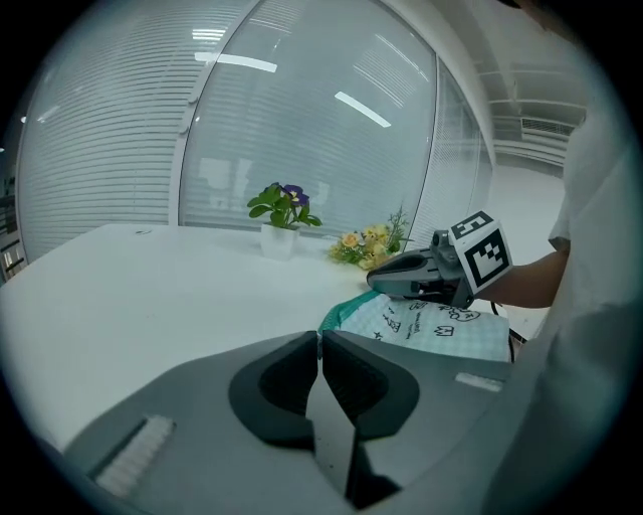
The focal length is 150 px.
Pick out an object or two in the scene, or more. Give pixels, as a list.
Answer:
- pouch (433, 326)

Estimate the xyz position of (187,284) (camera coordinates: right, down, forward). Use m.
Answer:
(-0.172, 0.035, 0.155)

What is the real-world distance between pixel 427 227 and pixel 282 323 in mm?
1114

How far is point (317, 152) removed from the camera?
46.3 centimetres

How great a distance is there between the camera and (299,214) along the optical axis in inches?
10.62

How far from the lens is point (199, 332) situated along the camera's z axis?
10.5 cm

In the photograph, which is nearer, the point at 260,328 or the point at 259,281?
the point at 260,328

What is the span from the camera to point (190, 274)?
0.577 ft

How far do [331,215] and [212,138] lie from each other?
0.479m

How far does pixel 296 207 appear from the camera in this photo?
0.256 metres

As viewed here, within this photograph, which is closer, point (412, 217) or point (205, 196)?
point (205, 196)

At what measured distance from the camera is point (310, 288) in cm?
22.6

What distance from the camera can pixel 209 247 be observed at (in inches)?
10.67

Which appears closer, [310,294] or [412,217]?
[310,294]

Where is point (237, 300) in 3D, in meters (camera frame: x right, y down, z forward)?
(-0.098, 0.051, 0.160)

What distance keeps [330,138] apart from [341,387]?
0.630 meters

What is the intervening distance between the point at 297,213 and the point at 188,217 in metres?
0.377

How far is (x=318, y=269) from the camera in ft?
0.996
